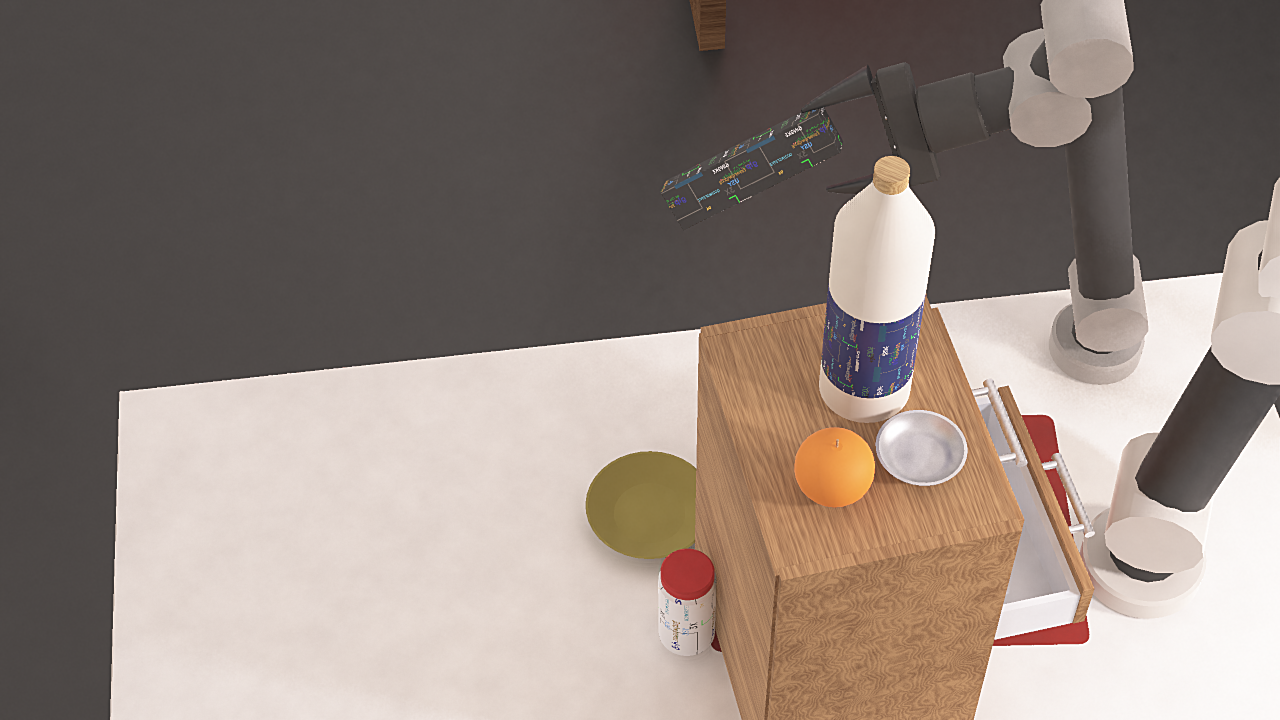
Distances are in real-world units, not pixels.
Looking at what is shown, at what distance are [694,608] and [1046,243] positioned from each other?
1651mm

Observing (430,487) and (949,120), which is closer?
(949,120)

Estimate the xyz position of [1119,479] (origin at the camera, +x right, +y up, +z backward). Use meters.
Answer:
(0.524, -0.130, -2.269)

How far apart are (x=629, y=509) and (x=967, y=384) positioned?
0.540 m

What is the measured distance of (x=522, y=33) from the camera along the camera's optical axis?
3990mm

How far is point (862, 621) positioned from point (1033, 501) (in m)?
0.284

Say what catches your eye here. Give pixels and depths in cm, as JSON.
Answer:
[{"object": "bowl", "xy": [921, 447], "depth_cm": 195.8}, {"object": "bottle", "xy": [876, 297], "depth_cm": 182.8}]

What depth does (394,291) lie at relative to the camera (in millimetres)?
3614

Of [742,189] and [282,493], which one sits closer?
[742,189]

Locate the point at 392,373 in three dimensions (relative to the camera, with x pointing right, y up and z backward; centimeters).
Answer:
(-30.4, -1.7, -255.1)

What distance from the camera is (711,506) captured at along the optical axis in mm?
2183

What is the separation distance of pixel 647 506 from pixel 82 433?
1.378 m

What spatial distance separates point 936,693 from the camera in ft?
7.013

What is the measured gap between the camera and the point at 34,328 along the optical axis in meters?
3.574

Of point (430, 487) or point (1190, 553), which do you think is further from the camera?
point (430, 487)

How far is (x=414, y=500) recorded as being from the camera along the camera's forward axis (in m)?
2.440

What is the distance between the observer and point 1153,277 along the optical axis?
361.3 cm

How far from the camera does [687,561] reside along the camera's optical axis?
7.305ft
